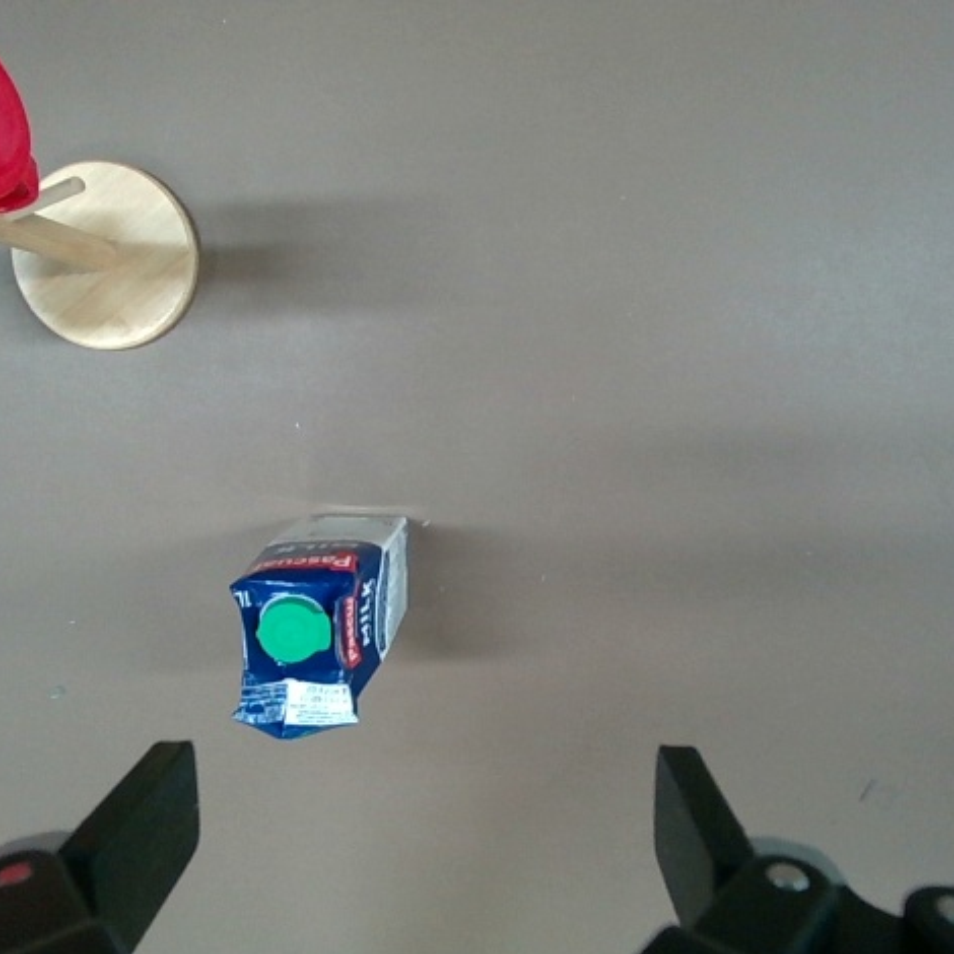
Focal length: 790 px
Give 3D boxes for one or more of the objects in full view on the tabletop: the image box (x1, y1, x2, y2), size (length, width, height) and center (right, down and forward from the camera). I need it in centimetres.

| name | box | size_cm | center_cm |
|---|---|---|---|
| blue milk carton | [231, 516, 408, 739] | [8.4, 7.1, 19.9] | [-8.2, 7.2, 47.6] |

